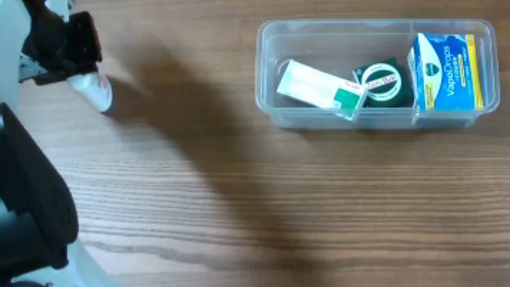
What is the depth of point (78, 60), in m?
0.78
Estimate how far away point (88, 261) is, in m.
0.60
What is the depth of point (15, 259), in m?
0.50
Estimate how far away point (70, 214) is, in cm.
52.8
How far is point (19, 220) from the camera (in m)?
0.48
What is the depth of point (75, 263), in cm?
55.6
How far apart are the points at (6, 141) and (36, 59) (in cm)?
31.5
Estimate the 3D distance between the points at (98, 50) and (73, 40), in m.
0.03
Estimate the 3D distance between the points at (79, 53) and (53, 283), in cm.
33.1
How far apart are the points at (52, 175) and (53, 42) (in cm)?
26.8
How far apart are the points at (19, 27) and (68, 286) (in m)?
0.24
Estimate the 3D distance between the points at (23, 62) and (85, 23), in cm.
8.5
